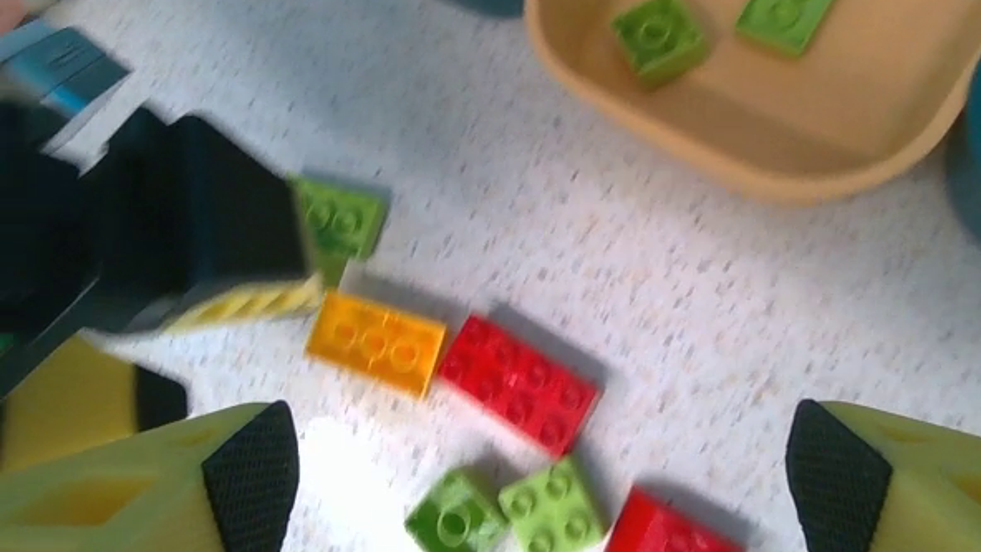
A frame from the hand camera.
[INFO] the red brick at column 517, row 385 lateral displacement: left: 8mm
[INFO] the red brick at column 517, row 385 depth (from camera): 266mm
